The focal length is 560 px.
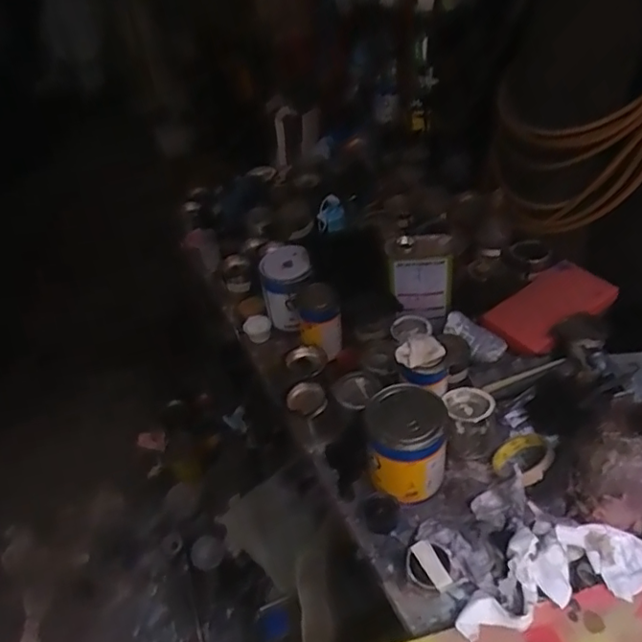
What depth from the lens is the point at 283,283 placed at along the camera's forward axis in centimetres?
95.3

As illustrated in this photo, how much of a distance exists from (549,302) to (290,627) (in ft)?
2.55

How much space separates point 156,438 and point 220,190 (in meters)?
0.86

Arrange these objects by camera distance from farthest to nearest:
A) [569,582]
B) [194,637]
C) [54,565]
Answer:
[54,565] > [194,637] > [569,582]

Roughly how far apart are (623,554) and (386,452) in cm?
29.7

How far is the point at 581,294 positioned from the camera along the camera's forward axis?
3.057ft

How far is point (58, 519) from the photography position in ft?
5.23

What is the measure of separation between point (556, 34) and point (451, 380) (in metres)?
0.68

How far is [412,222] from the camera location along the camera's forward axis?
1.02 metres

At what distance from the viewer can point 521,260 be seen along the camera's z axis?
100.2cm

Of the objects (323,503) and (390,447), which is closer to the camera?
(390,447)

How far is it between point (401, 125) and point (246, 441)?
963 millimetres

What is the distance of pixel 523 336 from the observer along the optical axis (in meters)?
0.91

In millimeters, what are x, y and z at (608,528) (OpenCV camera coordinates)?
(343, 247, 661)

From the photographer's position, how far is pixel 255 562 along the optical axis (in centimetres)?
132.9

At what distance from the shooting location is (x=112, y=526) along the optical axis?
1.54m

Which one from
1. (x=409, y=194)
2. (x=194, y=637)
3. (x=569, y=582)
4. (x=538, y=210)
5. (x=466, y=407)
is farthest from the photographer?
(x=194, y=637)

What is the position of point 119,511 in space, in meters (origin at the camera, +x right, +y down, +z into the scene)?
(-0.570, 0.537, 1.569)

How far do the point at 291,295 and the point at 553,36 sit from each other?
67.8 centimetres

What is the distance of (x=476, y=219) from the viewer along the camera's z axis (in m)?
0.98

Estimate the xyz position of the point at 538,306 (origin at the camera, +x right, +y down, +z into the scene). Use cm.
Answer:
(36.8, -2.5, 93.9)

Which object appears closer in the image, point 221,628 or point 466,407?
point 466,407

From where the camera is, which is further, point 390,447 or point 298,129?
point 298,129
